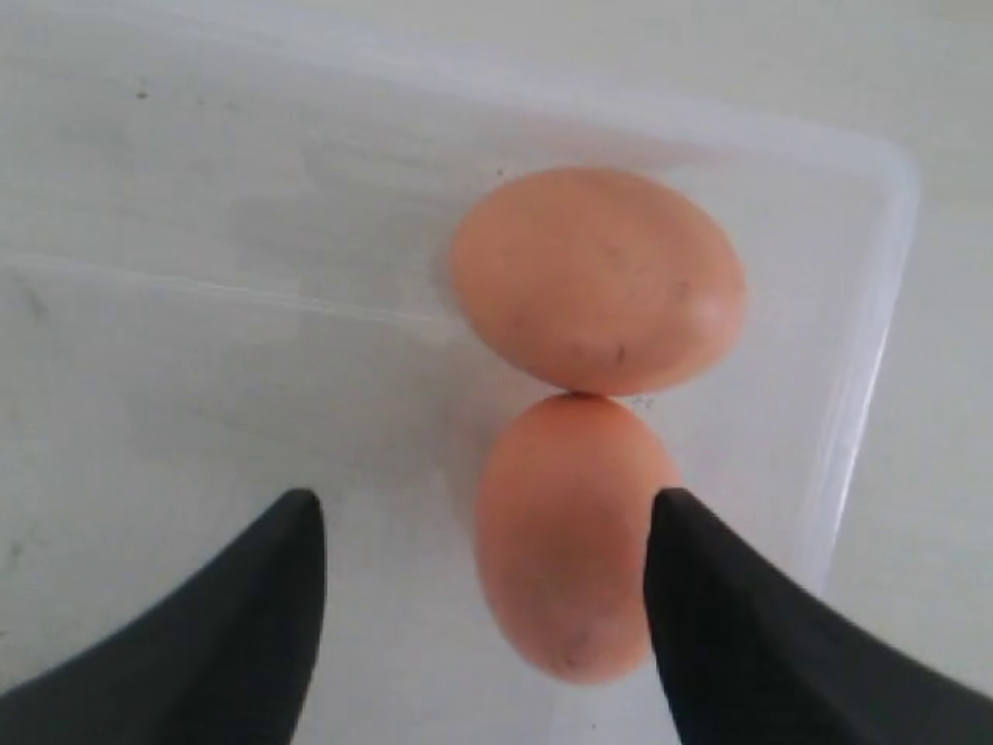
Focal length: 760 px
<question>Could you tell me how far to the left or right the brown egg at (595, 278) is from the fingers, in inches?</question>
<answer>right by 0.7 inches</answer>
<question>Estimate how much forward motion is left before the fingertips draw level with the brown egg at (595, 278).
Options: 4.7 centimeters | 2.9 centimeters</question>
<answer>2.9 centimeters</answer>
